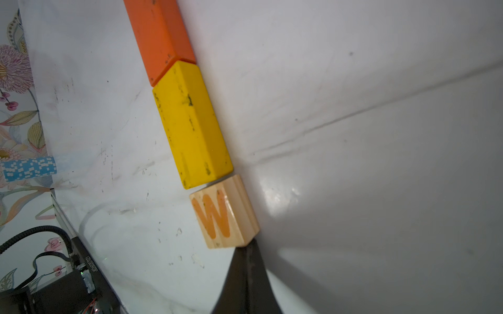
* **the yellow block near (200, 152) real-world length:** 2 in.
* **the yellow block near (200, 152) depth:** 3 in.
